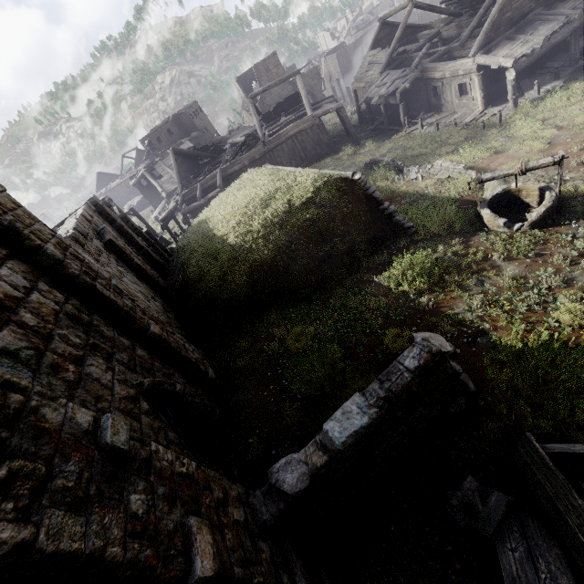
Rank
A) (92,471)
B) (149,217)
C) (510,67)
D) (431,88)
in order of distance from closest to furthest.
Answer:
1. (92,471)
2. (510,67)
3. (431,88)
4. (149,217)

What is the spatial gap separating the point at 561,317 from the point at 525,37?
20.1m

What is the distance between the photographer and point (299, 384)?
7273mm

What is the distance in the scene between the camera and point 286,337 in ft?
27.4

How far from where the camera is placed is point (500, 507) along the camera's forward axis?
4098 millimetres

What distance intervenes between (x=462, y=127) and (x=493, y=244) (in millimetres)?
14112

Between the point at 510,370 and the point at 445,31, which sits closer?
the point at 510,370

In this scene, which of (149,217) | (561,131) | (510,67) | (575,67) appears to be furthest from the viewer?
(149,217)

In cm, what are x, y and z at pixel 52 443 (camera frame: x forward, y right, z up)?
(223, -183, -116)

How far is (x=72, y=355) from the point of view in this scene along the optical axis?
152 inches

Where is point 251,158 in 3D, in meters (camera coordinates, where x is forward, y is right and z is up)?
(25.62, -3.56, 11.73)

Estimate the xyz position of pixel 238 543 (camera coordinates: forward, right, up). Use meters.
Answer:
(3.26, -0.60, -2.81)

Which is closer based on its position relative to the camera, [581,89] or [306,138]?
[581,89]

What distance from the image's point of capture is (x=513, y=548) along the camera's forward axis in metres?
3.91

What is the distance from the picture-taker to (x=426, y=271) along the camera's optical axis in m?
8.74

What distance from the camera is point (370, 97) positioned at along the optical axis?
25.0 metres

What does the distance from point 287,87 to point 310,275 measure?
4556 cm

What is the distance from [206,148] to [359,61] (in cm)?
4257

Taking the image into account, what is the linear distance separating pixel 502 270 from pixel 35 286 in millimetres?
10559

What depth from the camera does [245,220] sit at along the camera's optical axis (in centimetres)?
1098

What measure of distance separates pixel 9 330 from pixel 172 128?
53.2 m

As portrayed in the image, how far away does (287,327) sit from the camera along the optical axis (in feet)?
28.8

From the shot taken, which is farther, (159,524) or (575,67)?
(575,67)
